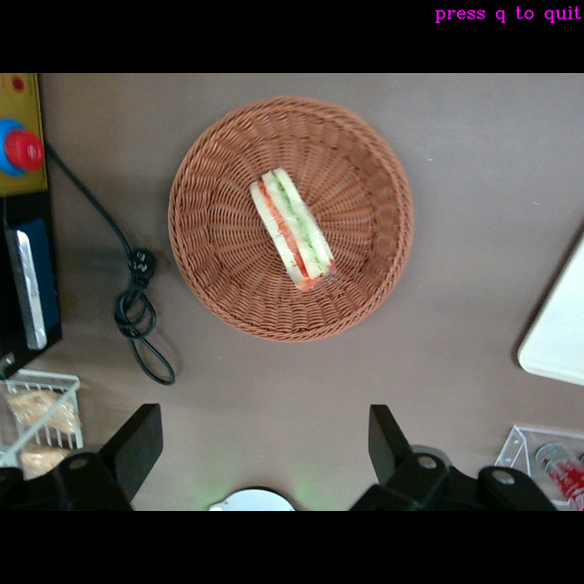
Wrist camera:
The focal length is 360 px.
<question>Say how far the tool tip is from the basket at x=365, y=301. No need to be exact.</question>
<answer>Distance from the fingertips to the basket at x=365, y=301: 313 millimetres.</answer>
